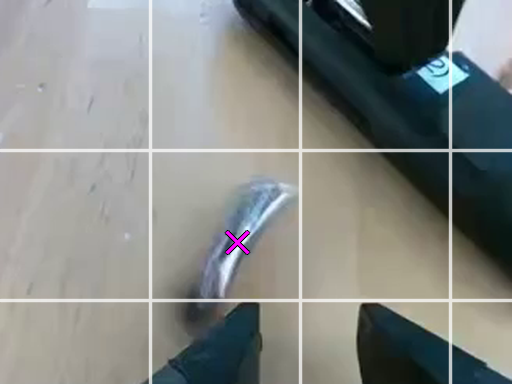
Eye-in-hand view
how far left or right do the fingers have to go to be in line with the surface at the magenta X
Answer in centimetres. 1.4cm left
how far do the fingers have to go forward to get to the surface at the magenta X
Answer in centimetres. Approximately 2.0cm
